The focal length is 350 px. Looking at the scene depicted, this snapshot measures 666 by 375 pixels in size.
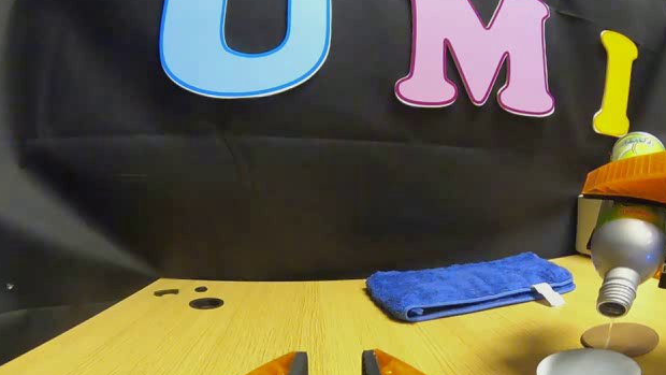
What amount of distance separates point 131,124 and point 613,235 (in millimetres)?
646

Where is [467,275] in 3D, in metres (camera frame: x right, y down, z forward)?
(0.226, 0.166, 0.527)

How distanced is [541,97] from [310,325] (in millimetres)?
644

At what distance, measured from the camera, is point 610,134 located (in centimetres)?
62.9

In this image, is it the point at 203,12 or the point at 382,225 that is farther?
the point at 382,225

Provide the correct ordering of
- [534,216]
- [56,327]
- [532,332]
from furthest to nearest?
[534,216], [56,327], [532,332]

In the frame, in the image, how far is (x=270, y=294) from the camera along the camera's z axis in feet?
1.749

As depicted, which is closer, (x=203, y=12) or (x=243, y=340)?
(x=243, y=340)

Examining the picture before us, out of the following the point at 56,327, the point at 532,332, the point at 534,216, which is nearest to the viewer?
the point at 532,332

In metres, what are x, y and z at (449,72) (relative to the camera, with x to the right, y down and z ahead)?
(0.208, -0.235, 0.559)

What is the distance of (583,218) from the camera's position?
0.665m

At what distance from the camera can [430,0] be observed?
52.3cm

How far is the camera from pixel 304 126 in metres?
0.548

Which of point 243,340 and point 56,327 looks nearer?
point 243,340

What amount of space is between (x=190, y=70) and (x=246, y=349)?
46.7 cm

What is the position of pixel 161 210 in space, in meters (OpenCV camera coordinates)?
(-0.296, 0.042, 0.541)

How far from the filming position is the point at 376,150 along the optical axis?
22.64 inches

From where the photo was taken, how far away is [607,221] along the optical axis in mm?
205

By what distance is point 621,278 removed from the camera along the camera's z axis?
170 mm

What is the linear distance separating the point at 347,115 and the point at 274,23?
0.216 m

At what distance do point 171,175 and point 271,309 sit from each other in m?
0.296

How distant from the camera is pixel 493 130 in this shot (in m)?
0.597

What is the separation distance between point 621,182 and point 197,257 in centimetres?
61.8
